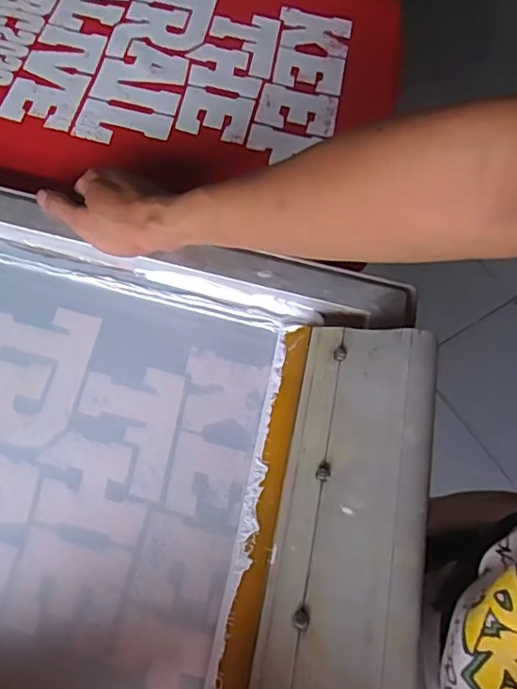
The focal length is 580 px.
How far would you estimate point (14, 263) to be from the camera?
499 mm

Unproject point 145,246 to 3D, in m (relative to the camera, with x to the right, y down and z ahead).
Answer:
(-0.098, -0.083, 0.481)

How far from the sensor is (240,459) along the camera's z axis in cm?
45.9

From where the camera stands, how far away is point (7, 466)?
1.388 feet

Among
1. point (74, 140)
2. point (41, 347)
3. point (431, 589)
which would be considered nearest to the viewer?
point (431, 589)

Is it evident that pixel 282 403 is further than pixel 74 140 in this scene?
No

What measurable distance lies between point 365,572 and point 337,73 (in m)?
0.544

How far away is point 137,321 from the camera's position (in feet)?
1.631

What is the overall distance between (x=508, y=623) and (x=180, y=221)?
0.325 m

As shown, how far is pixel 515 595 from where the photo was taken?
0.312 m

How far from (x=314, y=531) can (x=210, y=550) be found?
7.8 cm

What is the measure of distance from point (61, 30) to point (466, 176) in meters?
0.545

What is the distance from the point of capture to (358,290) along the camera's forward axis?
1.685 feet

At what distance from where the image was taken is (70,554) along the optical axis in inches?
15.97

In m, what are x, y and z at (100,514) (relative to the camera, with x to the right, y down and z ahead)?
(-0.119, 0.127, 0.421)

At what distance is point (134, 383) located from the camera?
470mm

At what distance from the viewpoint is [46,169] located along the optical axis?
55.5cm

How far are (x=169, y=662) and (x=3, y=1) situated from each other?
0.713 metres

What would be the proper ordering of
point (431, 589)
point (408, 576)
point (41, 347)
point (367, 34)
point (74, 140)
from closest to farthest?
point (408, 576)
point (431, 589)
point (41, 347)
point (74, 140)
point (367, 34)

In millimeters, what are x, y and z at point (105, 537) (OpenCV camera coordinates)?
(-113, 142, 415)

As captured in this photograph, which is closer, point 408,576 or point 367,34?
point 408,576

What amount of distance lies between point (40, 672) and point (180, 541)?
0.125 m

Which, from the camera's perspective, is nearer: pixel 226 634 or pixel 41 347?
pixel 226 634
